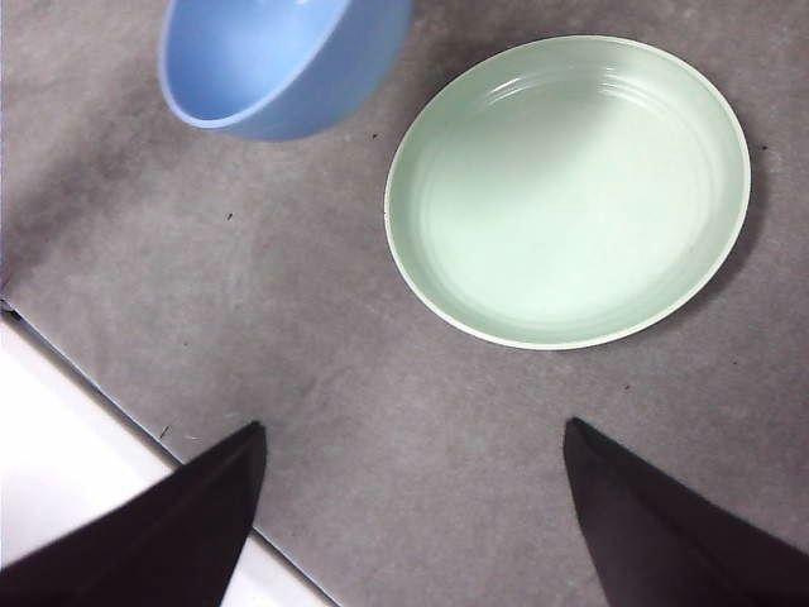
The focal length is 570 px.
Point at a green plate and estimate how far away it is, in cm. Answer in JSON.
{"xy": [569, 190], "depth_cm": 34.5}
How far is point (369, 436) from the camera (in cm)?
33.2
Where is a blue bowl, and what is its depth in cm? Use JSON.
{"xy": [250, 68], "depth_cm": 33.1}
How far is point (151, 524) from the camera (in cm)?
8.1
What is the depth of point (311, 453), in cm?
34.0
